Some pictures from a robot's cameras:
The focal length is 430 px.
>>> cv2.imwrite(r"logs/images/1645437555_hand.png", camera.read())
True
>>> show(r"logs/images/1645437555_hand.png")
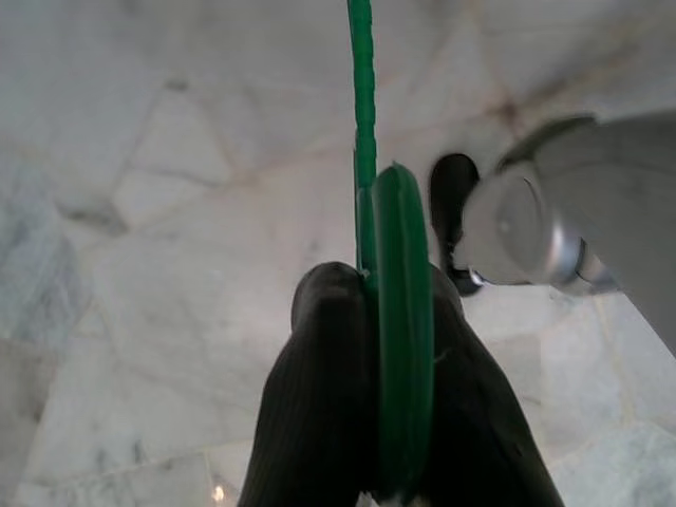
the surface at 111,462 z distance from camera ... 0.740 metres
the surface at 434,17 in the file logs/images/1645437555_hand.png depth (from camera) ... 0.545 metres
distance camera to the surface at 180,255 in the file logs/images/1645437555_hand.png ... 0.653 metres
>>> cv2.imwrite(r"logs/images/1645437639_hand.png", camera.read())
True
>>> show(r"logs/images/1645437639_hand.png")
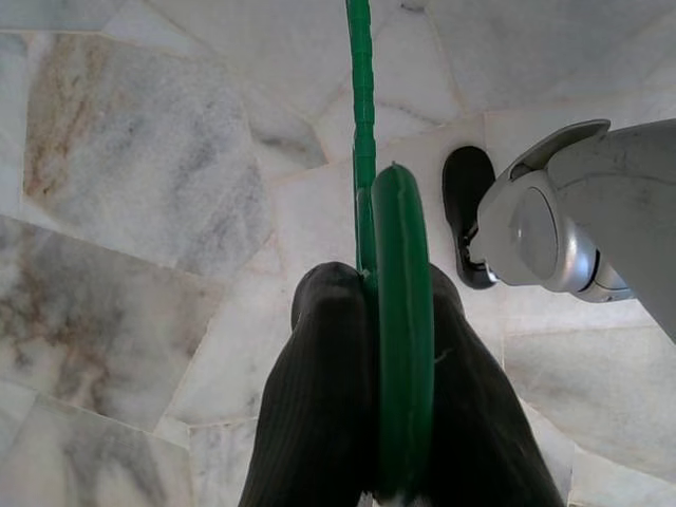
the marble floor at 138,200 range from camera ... 0.687 metres
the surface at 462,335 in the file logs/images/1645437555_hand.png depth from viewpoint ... 0.066 metres
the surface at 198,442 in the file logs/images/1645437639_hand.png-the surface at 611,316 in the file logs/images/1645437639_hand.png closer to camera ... The surface at 611,316 in the file logs/images/1645437639_hand.png
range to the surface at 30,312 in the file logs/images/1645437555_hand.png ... 0.710 metres
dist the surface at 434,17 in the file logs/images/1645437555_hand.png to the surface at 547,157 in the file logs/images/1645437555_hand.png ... 0.395 metres
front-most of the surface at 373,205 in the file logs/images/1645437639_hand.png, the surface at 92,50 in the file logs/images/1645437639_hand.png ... The surface at 373,205 in the file logs/images/1645437639_hand.png
